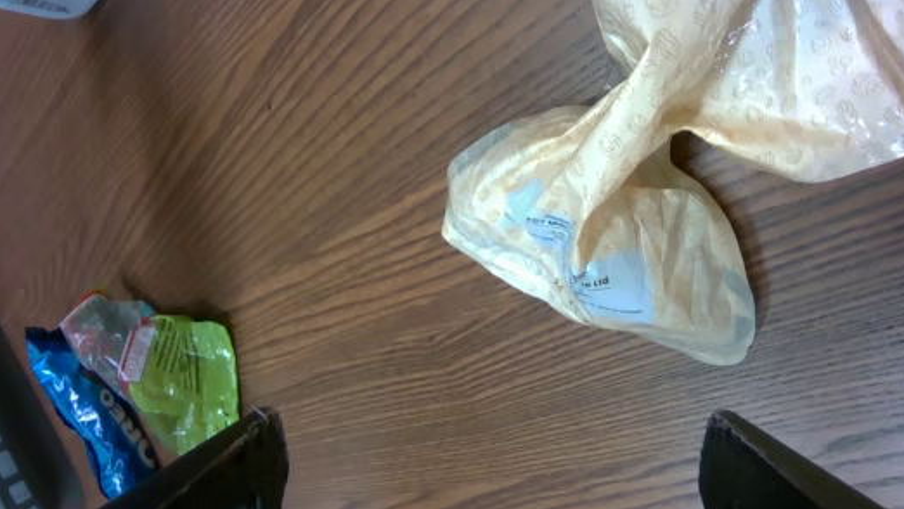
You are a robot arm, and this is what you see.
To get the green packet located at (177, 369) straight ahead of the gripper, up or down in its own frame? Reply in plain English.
For pointing at the green packet located at (177, 369), the required vertical shift in the gripper frame is down.
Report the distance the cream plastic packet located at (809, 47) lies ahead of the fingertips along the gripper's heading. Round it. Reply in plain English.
Counting only the direction the gripper points, the cream plastic packet located at (809, 47) is ahead of the jaw tips by 0.09 m.
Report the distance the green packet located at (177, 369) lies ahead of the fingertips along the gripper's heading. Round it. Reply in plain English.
Counting only the direction the gripper points, the green packet located at (177, 369) is ahead of the jaw tips by 0.26 m.
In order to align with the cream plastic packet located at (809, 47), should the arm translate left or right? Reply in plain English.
Aligning the TCP with the cream plastic packet located at (809, 47) requires a shift to the right.
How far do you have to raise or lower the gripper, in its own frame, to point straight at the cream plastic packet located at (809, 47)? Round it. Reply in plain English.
To line the gripper up with the cream plastic packet located at (809, 47) in its own frame, it must move 0.05 m up.
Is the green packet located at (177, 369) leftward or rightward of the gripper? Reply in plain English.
Measured against the claw, the green packet located at (177, 369) lies left.
